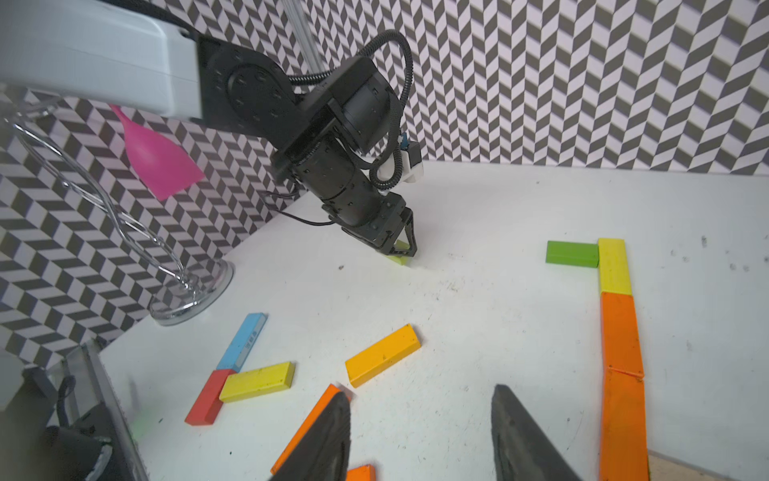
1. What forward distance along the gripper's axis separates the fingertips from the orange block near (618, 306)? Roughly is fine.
Around 0.17m forward.
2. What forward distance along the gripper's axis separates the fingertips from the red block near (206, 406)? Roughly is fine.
Around 0.14m forward.
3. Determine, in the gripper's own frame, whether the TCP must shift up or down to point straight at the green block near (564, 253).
Move down.
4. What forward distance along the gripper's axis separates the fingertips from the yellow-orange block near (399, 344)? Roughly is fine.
Around 0.17m forward.
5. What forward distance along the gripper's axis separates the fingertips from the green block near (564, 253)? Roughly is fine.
Around 0.25m forward.
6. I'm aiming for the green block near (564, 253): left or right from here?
Looks like right.
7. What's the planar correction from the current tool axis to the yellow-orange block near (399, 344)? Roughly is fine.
Go 0.01m left and 0.15m down.
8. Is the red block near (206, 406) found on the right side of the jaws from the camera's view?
nope
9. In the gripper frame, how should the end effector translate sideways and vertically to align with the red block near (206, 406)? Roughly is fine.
Move 0.24m left and 0.21m down.
